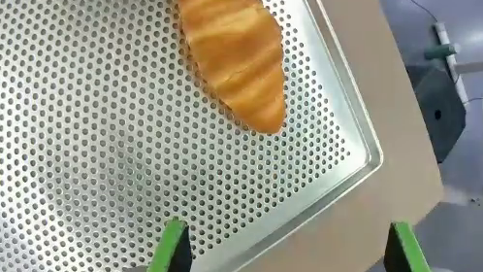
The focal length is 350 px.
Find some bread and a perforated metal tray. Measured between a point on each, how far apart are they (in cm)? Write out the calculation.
Bread: at (231, 31), depth ≈ 21.9 cm
Perforated metal tray: at (104, 139), depth ≈ 22.8 cm
Offset in the image plane ≈ 11.7 cm
Depth offset = 22.8 - 21.9 = 0.9 cm
Straight-line distance = √(offset in the image plane² + depth offset²) = √(11.7² + 0.9²) = 11.7 cm
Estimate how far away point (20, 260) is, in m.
0.199
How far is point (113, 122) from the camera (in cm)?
23.0
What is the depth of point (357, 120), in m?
0.328
